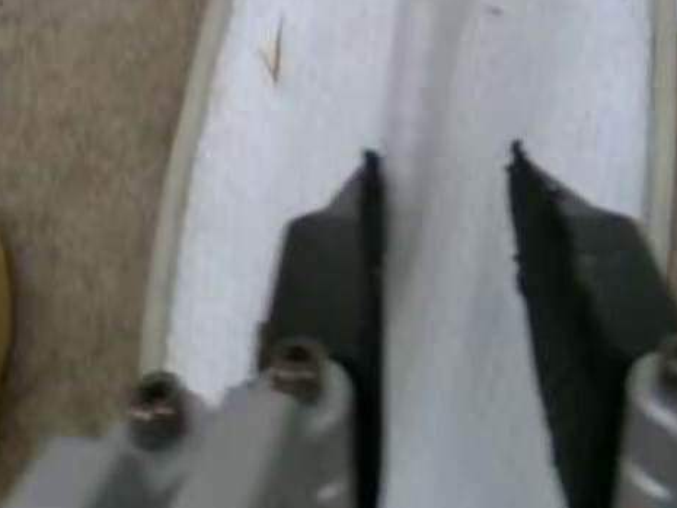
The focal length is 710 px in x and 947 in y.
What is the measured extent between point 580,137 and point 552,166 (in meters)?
0.010

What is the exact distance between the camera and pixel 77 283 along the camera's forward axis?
17.6cm

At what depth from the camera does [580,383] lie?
0.313 feet

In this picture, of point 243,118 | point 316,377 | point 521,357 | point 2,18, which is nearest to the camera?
point 316,377

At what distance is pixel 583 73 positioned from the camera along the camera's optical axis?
156 millimetres

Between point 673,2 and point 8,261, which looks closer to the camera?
point 673,2

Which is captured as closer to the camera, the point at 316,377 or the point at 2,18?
the point at 316,377

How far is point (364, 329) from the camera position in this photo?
9.2cm

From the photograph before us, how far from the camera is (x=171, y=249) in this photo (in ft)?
0.550

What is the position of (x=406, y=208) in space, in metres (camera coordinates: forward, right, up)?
(0.147, 0.015, 0.007)

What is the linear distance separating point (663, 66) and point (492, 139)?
0.147 feet

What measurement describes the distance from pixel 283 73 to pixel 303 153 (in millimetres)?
16

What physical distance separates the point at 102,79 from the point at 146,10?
0.057 ft

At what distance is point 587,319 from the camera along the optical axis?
0.093 meters

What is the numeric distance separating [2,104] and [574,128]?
0.469 feet

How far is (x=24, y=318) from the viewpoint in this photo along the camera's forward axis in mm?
176

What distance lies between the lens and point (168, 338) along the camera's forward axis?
0.165 meters

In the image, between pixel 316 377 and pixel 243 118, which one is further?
pixel 243 118

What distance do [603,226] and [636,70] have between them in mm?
65

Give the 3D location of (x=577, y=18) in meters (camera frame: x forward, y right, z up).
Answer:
(0.158, 0.056, 0.041)

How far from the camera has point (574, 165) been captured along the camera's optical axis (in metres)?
0.152

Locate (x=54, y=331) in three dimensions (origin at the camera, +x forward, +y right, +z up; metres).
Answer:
(0.175, -0.067, -0.014)

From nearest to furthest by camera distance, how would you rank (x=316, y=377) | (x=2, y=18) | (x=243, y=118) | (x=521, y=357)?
(x=316, y=377) < (x=521, y=357) < (x=243, y=118) < (x=2, y=18)
